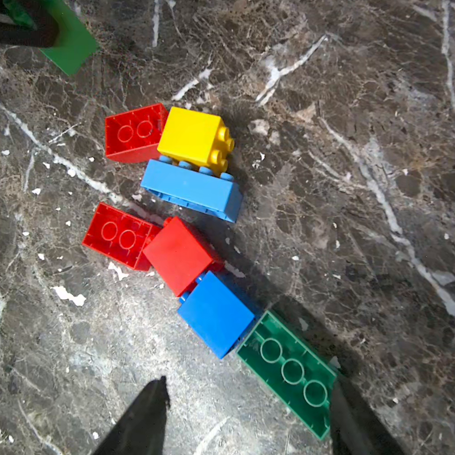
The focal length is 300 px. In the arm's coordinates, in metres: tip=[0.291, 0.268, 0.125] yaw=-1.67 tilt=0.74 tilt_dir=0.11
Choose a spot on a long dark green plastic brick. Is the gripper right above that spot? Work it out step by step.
Long dark green plastic brick: at (271, 350)
Where the gripper would land: (271, 353)
Offset right in the picture ≈ 0.001 m
Offset up in the picture ≈ 0.001 m
Picture right, in the arm's axes = (cos(yaw), sin(yaw)) = (cos(-1.67), sin(-1.67)) = (-0.099, -0.995)
Picture up, in the arm's axes = (-sin(yaw), cos(yaw)) = (0.995, -0.099)
Move = offset right × picture right + offset up × picture up = 0.001 × (-0.099, -0.995) + 0.001 × (0.995, -0.099) = (0.001, -0.001) m
Target = tip + move = (0.291, 0.268) + (0.001, -0.001) = (0.292, 0.267) m
Distance to move = √(0.001² + (-0.001)²) = 0.001 m
Lined up (within 0.02 m)? 0.001 < 0.02, so yes
